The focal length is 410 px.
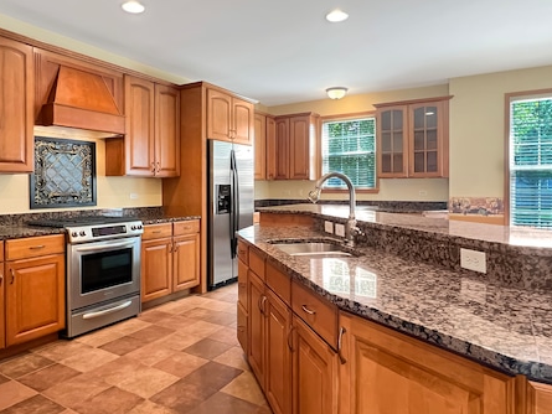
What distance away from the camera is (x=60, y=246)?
316cm

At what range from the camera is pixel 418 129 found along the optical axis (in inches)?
222

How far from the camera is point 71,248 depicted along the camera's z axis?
3211mm

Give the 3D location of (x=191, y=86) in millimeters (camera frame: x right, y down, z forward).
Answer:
(-962, -1367, 4591)

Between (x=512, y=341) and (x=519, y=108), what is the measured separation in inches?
203

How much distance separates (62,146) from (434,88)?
472 centimetres

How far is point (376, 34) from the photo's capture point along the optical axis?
390 centimetres

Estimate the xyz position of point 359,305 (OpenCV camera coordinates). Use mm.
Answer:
(236, 283, 1164)

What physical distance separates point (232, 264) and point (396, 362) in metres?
4.08

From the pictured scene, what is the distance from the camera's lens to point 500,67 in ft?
16.4

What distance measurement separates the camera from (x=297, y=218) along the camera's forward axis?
3422 millimetres

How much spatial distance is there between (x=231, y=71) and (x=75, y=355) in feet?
11.9

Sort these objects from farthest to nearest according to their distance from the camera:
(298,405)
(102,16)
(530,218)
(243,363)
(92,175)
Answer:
1. (530,218)
2. (92,175)
3. (102,16)
4. (243,363)
5. (298,405)

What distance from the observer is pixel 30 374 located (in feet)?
8.63

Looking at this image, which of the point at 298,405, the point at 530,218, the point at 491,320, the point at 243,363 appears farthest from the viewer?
the point at 530,218

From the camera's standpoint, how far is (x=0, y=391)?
2406 millimetres

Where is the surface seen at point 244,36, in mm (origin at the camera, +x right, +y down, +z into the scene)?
(-303, -1633, 3917)

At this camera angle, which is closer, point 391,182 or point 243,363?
point 243,363

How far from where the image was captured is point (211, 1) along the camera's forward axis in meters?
3.18

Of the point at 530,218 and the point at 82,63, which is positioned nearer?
the point at 82,63

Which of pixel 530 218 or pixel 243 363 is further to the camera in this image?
pixel 530 218

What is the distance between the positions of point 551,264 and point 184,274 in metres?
3.71

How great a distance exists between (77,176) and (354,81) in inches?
145
